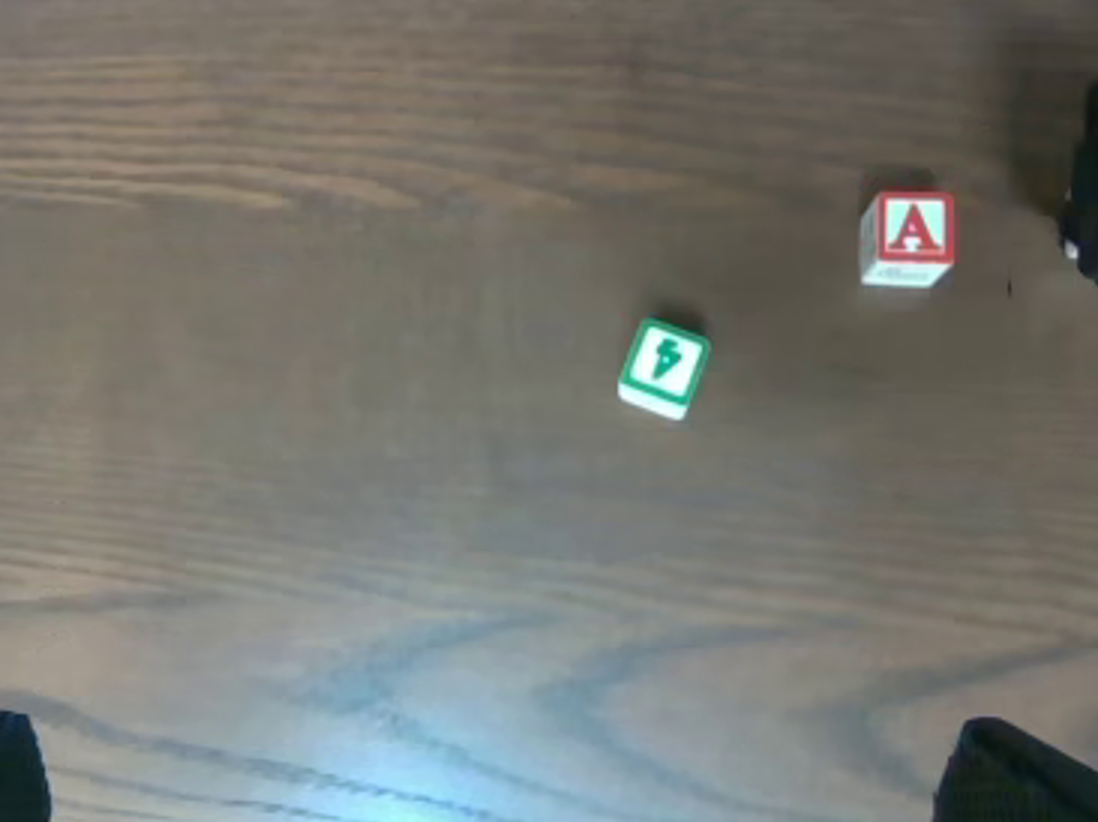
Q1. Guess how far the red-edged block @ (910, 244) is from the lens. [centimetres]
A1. 38.6

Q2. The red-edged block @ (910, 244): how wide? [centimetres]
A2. 3.5

